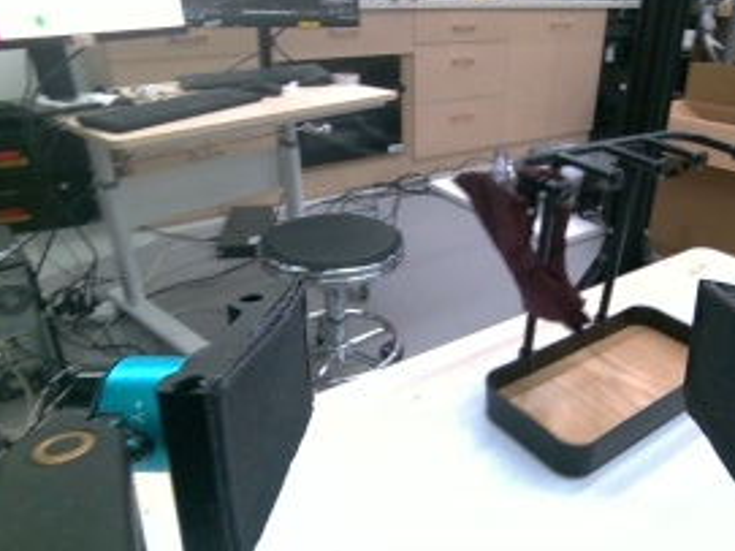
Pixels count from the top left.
- true distance pixel (410, 335) to pixel (486, 12): 1.9 m
- farther-by pixel (486, 12) vs pixel (305, 6): 1.1 m
- proximity winner pixel (570, 473) vs pixel (410, 335): pixel (570, 473)
- depth reading for pixel (519, 153): 3.3 m
- pixel (587, 487) distance to camera: 0.4 m
